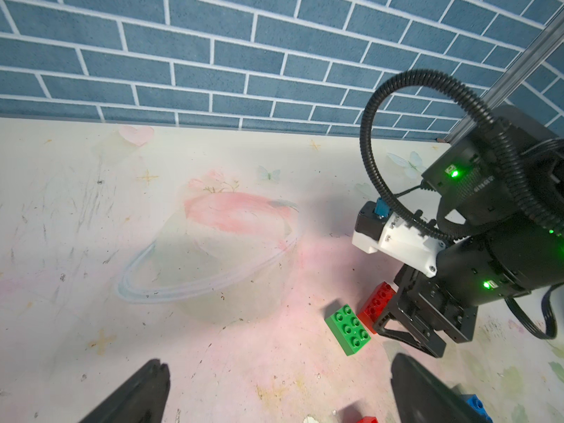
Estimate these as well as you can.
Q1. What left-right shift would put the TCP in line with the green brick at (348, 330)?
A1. Right: 8.4 cm

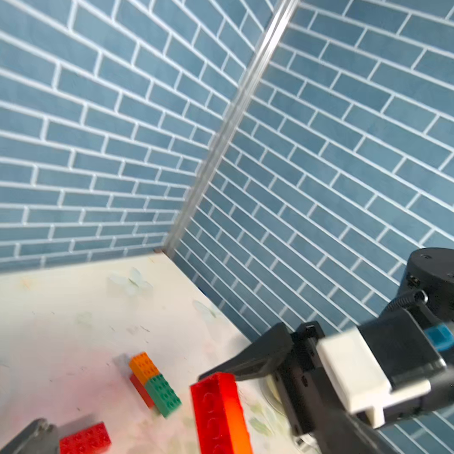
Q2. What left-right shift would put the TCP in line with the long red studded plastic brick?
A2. Right: 2.3 cm

